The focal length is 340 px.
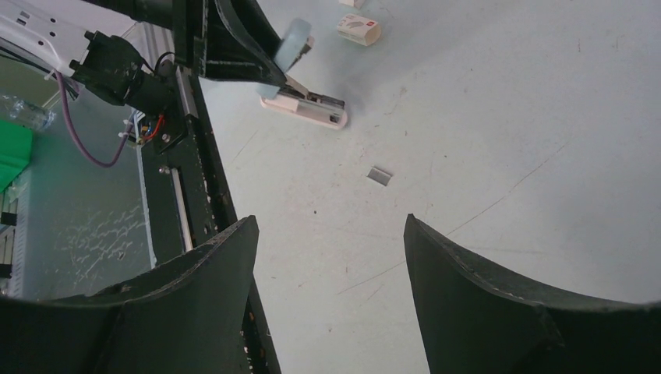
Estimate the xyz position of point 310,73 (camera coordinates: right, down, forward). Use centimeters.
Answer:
(-3.2, -15.8, 46.9)

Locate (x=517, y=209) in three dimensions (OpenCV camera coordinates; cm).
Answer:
(16.8, 2.1, 30.4)

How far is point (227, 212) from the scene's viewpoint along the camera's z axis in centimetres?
47.4

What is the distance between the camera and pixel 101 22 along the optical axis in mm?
730

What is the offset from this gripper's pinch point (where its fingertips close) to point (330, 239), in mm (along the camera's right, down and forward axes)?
(-2, 42, 229)

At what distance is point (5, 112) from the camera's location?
761 mm

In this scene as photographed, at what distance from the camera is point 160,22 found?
28.1 centimetres

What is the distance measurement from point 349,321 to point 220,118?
361 millimetres

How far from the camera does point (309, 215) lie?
400 mm

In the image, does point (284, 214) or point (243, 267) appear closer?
point (243, 267)

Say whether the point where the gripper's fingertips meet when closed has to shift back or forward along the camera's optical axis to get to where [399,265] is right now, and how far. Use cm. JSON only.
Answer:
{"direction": "forward", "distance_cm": 18.6}

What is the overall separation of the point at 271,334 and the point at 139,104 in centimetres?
42.6

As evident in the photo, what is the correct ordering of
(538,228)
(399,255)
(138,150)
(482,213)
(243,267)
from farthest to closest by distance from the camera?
(138,150)
(399,255)
(482,213)
(538,228)
(243,267)

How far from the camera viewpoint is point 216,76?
32.4 cm

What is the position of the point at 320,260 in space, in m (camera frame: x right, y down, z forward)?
(-0.014, 0.082, 0.375)

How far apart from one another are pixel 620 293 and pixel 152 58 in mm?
800

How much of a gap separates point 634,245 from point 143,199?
616 mm

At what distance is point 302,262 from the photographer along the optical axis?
0.39 m

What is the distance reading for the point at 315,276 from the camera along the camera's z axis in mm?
373

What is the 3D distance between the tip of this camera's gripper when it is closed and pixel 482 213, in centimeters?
21.9

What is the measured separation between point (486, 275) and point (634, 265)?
0.26m

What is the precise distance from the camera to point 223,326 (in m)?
0.10

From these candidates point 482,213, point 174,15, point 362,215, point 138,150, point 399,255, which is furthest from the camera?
point 138,150

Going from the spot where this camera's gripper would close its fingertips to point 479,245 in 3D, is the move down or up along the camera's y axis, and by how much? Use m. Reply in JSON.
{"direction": "down", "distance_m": 0.037}

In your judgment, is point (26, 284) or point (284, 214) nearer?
point (284, 214)

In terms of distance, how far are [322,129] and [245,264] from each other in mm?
318

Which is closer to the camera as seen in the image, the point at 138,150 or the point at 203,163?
the point at 203,163
